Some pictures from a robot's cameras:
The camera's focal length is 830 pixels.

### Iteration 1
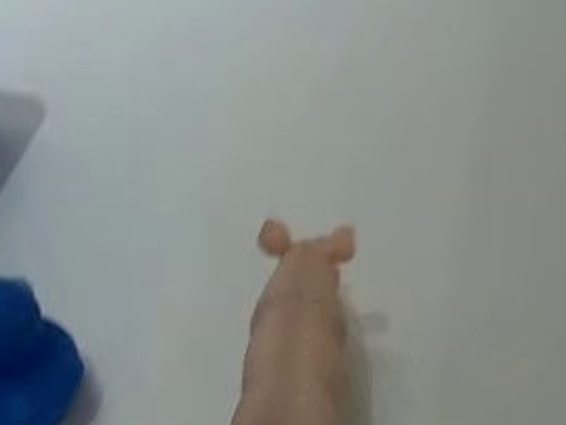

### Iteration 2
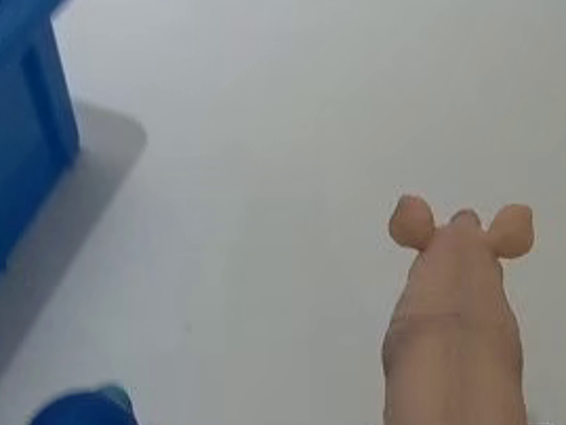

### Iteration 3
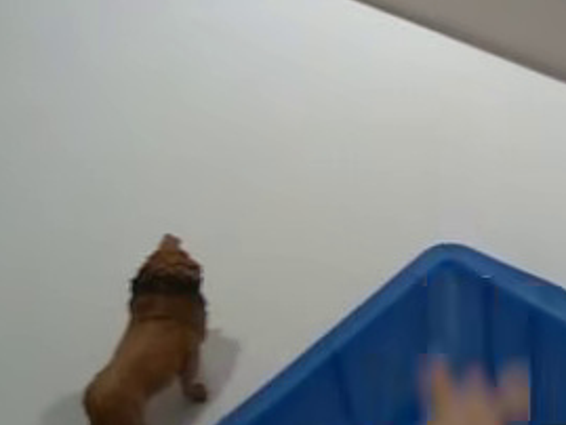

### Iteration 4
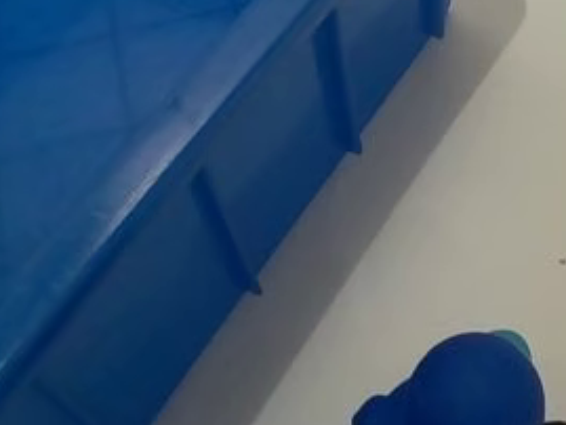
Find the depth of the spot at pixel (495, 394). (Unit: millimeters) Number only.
147
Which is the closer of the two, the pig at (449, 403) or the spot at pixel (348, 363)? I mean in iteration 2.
pig at (449, 403)
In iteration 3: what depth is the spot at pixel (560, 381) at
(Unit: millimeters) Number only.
318
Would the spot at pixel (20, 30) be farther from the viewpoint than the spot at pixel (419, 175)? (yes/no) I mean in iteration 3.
Yes
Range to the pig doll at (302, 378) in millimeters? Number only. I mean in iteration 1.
234
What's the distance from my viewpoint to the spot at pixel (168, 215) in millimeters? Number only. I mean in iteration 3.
508
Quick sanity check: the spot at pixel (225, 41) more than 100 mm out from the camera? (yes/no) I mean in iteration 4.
Yes
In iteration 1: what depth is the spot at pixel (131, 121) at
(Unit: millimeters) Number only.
384
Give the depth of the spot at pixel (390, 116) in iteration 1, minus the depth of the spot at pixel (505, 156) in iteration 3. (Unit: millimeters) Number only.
-116
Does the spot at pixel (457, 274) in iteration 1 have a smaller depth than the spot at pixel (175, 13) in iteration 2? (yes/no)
Yes
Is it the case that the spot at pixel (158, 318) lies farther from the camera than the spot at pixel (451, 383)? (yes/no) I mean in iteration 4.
Yes
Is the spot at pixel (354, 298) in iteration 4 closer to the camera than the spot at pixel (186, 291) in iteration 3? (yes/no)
Yes
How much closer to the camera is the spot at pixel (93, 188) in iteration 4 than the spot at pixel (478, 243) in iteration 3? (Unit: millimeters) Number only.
300
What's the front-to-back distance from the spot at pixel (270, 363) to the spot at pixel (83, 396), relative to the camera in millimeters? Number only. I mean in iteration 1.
49
